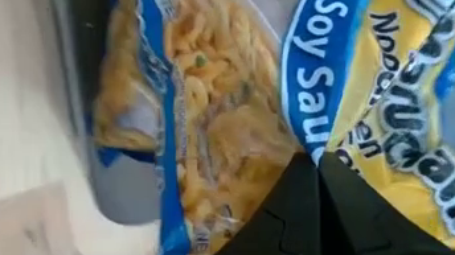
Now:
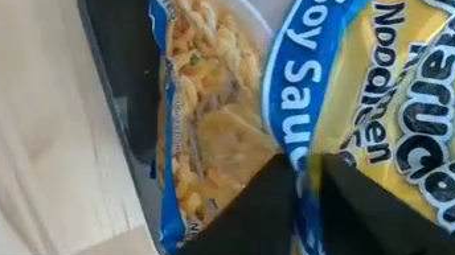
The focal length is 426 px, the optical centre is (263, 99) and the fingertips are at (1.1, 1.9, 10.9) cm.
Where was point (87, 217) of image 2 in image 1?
[2, 168]
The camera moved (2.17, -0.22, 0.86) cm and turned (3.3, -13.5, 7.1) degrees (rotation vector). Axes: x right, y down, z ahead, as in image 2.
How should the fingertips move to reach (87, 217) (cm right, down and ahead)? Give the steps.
In image 1: (2, 168)
Lens distortion: small
With the camera's turn undone = (2, 168) rotated by (-3.3, 13.5, -7.1) degrees = (133, 208)
Shift in x = 133 - 87 = 46 px
Pixels from centre = 133 - 263 = -130 px
Depth = (focal length * move right - pixels from centre * move ahead) / shift = (426 * 2.17 - (-130) * 0.86) / 46 = (924.42 - (-111.8)) / 46 = 1036.22 / 46 = 22.5 cm
Right of the camera = (x - centre x) * depth / focal length = (87 - 263) * 22.5 / 426 = -9.3 cm
Down from the camera = (y - centre y) * depth / focal length = (217 - 99) * 22.5 / 426 = 6.2 cm
From the fingertips = (right, down, depth) - fingertips = (-9.3, 6.2, 22.5) - (1.1, 1.9, 10.9) = (-10.4, 4.3, 11.6) cm
Between the fingers? no
